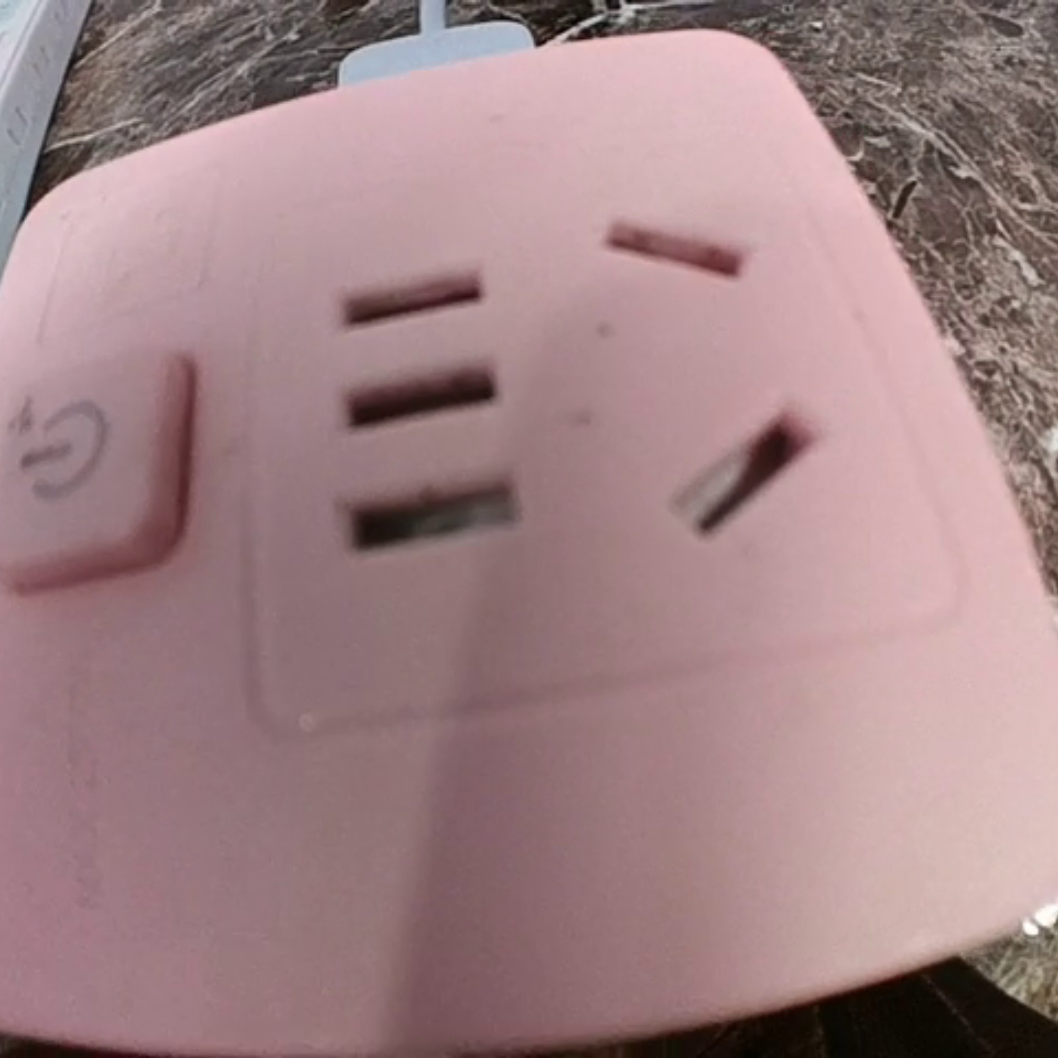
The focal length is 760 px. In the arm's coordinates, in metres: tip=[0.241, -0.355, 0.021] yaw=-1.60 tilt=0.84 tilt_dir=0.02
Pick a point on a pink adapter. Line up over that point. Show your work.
Pink adapter: pixel (490, 627)
Where the gripper would land: (550, 933)
Error right in the picture: about 0.001 m
Error up in the picture: about 0.021 m
Picture right, in the arm's axes = (cos(yaw), sin(yaw)) = (cos(-1.60), sin(-1.60)) = (-0.029, -1.000)
Picture up, in the arm's axes = (-sin(yaw), cos(yaw)) = (1.000, -0.029)
Move = error right * picture right + error up * picture up = 0.001 * (-0.029, -1.000) + 0.021 * (1.000, -0.029) = (0.021, -0.002) m
Goal = tip + move = (0.241, -0.355) + (0.021, -0.002) = (0.262, -0.357) m
Length of the move = sqrt(0.021^2 + (-0.002)^2) = 0.021 m
Lined up before moving (within 0.02 m)? 0.021 >= 0.02, so no
